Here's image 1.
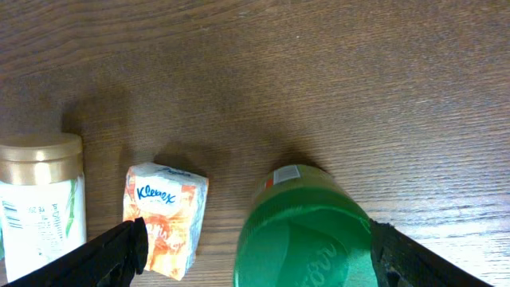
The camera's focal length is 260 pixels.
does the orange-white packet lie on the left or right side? left
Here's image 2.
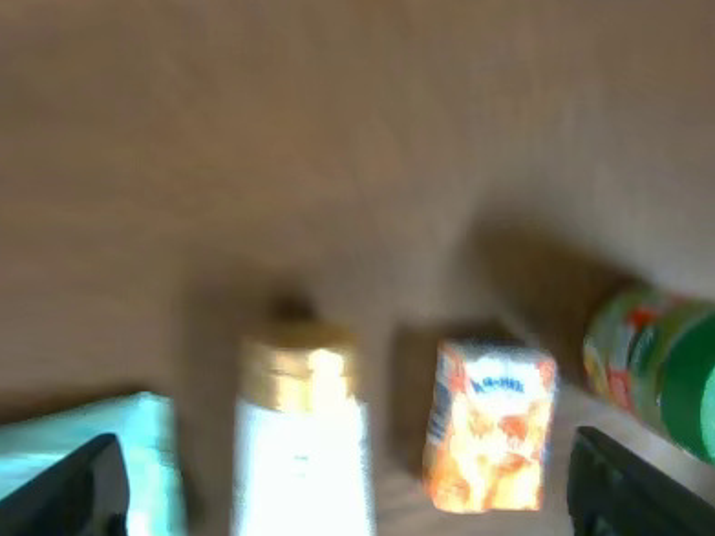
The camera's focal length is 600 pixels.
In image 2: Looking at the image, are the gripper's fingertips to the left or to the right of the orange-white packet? left
